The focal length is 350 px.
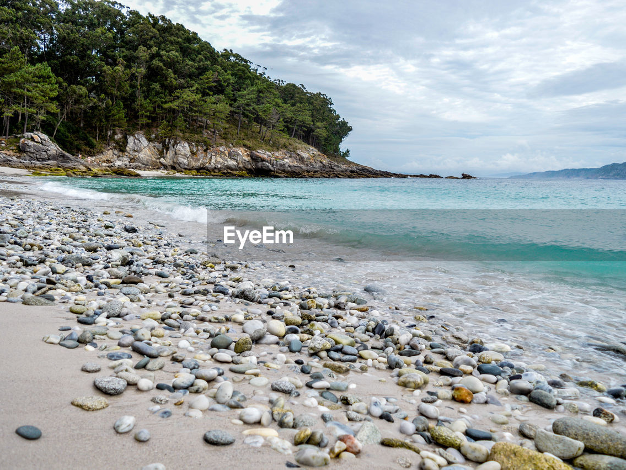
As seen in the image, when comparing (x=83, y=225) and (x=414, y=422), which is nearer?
(x=414, y=422)

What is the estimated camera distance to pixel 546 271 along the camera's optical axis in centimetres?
727

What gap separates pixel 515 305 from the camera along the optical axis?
5.19 metres

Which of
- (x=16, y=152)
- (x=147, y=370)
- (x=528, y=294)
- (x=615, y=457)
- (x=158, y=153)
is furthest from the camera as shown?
(x=158, y=153)

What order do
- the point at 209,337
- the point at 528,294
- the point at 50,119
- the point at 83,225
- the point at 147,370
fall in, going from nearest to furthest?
the point at 147,370
the point at 209,337
the point at 528,294
the point at 83,225
the point at 50,119

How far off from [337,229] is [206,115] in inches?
2484

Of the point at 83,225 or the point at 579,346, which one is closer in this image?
the point at 579,346

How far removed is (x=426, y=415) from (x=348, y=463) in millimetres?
825

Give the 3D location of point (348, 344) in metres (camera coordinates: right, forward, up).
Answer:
(0.35, 3.55, -1.09)

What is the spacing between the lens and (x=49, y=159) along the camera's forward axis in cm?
4244

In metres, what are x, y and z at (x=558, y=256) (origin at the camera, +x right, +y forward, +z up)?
(5.98, 8.62, -0.52)

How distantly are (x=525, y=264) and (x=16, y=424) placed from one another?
873 cm

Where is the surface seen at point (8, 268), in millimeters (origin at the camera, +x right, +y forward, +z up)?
(-4009, 4661, -442)

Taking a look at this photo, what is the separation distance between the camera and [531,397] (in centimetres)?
272

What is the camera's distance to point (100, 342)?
3005 mm

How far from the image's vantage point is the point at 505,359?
135 inches

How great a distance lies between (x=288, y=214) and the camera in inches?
611

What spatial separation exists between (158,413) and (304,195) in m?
25.6

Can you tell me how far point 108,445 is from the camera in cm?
172

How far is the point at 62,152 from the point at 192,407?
2094 inches

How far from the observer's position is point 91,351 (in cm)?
282

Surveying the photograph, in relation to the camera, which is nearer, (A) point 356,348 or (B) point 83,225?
(A) point 356,348

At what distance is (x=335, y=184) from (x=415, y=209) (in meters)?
34.3
